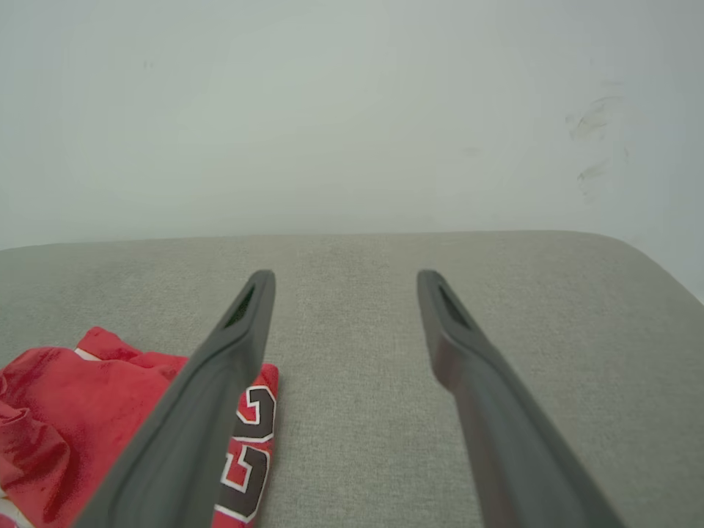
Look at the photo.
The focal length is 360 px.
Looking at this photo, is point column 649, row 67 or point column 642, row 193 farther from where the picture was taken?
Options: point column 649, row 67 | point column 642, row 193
point column 642, row 193
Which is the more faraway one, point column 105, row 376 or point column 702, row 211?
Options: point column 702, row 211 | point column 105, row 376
point column 702, row 211
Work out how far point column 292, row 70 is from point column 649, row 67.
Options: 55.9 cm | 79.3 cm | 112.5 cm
55.9 cm
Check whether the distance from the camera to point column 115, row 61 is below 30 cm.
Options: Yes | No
No
